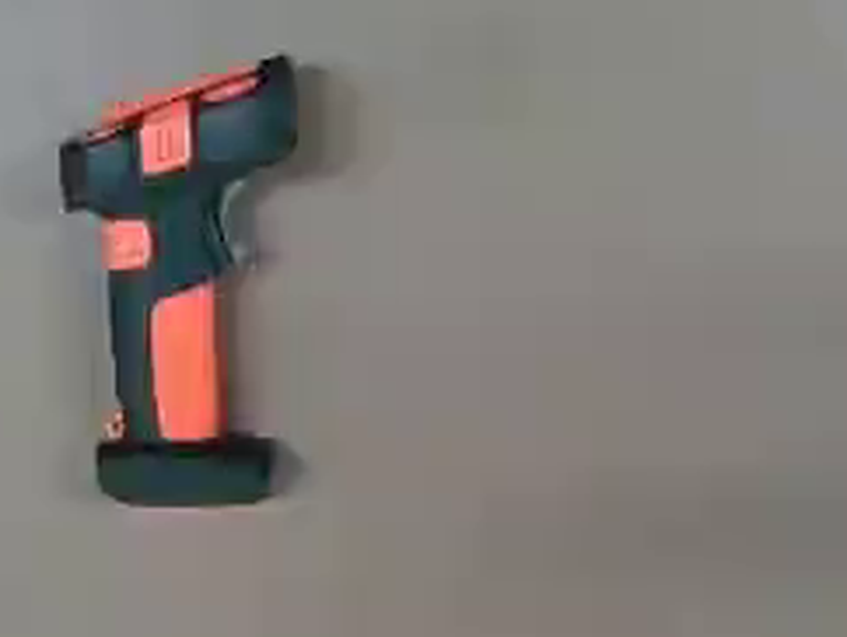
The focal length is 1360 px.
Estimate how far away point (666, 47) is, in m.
0.59
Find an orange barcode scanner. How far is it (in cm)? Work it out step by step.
Pixel: (162, 169)
Opposite edges: (178, 89), (178, 505)
Span in the image = 505 - 89 = 416 px
True span: about 18.2 cm
Depth = focal length * true span / span in the image = 1360 * 18.2 / 416 = 59.5 cm
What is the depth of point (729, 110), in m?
0.59
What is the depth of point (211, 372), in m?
0.60
